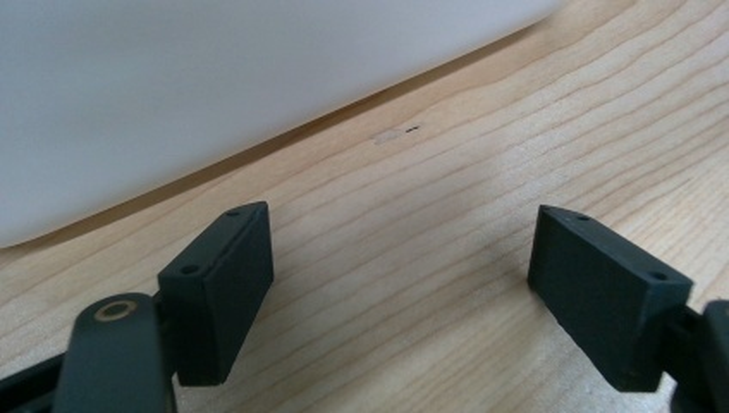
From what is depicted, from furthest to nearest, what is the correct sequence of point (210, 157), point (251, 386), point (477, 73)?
point (477, 73), point (210, 157), point (251, 386)

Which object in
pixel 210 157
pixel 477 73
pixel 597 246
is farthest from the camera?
pixel 477 73

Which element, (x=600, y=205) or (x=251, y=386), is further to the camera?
(x=600, y=205)

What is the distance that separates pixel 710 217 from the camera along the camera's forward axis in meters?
0.12

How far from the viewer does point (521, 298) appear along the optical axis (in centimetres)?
10.3

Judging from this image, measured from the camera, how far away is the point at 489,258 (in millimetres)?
109

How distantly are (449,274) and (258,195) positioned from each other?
0.06 meters

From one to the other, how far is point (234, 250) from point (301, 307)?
0.117 feet

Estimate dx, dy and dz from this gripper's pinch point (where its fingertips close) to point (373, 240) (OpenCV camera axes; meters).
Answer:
(-0.007, 0.002, -0.002)

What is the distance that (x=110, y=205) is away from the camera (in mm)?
109

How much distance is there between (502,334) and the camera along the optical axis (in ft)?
0.32

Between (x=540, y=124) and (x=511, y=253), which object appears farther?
(x=540, y=124)

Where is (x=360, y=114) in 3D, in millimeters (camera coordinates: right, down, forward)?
(-2, -33, 134)

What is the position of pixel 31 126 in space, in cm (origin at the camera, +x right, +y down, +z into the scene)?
(-7.6, -1.8, 8.4)

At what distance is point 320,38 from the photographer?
0.338 feet

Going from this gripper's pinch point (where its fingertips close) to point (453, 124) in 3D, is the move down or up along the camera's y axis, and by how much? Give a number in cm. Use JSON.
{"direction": "up", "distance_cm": 3.7}

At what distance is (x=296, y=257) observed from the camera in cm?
10.9

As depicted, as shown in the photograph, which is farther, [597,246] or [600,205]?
[600,205]

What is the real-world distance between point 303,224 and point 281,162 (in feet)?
0.08

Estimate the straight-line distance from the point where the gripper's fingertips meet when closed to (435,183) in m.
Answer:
0.02

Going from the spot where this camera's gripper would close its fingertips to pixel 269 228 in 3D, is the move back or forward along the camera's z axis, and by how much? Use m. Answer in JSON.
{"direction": "back", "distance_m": 0.020}

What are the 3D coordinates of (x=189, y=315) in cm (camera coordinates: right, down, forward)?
(-3.0, 1.9, 6.4)

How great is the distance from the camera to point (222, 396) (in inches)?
3.61

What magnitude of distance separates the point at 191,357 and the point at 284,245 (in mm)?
48

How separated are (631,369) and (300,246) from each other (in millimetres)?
81

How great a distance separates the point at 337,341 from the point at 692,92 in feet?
0.52

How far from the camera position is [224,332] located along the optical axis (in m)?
0.07
